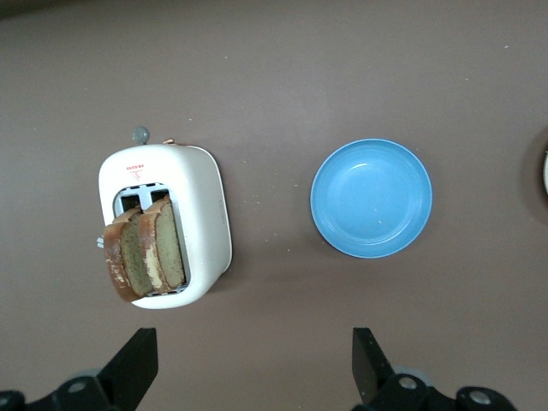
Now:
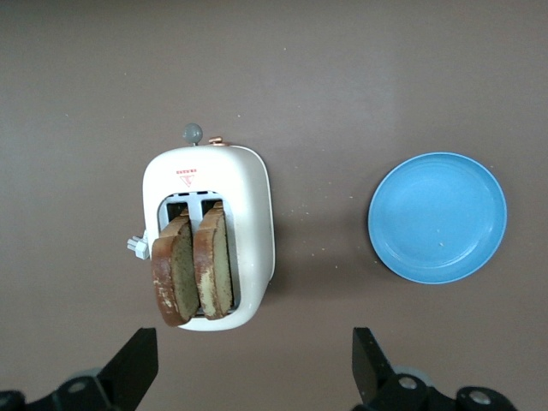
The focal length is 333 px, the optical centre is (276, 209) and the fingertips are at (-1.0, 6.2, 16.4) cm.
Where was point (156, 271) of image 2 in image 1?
[108, 251]
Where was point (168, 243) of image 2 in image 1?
[118, 227]
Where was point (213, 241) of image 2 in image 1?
[156, 222]
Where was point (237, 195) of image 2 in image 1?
[181, 185]
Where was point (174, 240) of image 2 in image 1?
[124, 225]
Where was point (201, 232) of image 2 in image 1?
[145, 215]
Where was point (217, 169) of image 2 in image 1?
[161, 163]
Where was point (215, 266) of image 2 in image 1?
[159, 244]
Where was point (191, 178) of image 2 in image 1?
[139, 173]
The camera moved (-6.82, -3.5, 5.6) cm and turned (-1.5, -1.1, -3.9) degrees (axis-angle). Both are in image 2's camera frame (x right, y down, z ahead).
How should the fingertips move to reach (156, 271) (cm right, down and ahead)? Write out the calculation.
Same point in image 1: (108, 251)
Lens distortion: small
Corrected for the turn = (108, 251) rotated by (1.5, 1.1, 3.9) degrees = (114, 231)
Disparity in x = 114 − 156 = -42 px
Pixels from centre = 114 − 276 = -162 px
Depth = (focal length × move right − pixels from centre × move ahead) ÷ disparity = (333 × (-6.82) − (-162) × 5.6) ÷ (-42) = (-2271.06 − (-907.2)) ÷ (-42) = -1363.86 ÷ (-42) = 32.5 cm
Right of the camera = (x − centre x) × depth ÷ focal length = (156 − 276) × 32.5 ÷ 333 = -11.7 cm
Down from the camera = (y − centre y) × depth ÷ focal length = (271 − 209) × 32.5 ÷ 333 = 6.1 cm
Offset = (right, down, depth) − fingertips = (-11.7, 6.1, 32.5) − (-1.0, 6.2, 16.4) = (-10.7, -0.1, 16.1) cm
Between the fingers? no
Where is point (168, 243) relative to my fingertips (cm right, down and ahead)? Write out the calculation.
Same point in image 1: (118, 227)
Lens distortion: small
Corrected for the turn = (118, 227) rotated by (1.5, 1.1, 3.9) degrees = (125, 208)
Disparity in x = 125 − 168 = -43 px
Pixels from centre = 125 − 276 = -151 px
Depth = (focal length × move right − pixels from centre × move ahead) ÷ disparity = (333 × (-6.82) − (-151) × 5.6) ÷ (-43) = (-2271.06 − (-845.6)) ÷ (-43) = -1425.46 ÷ (-43) = 33.2 cm
Right of the camera = (x − centre x) × depth ÷ focal length = (168 − 276) × 33.2 ÷ 333 = -10.8 cm
Down from the camera = (y − centre y) × depth ÷ focal length = (243 − 209) × 33.2 ÷ 333 = 3.4 cm
Offset = (right, down, depth) − fingertips = (-10.8, 3.4, 33.2) − (-1.0, 6.2, 16.4) = (-9.8, -2.8, 16.8) cm
Between the fingers? no
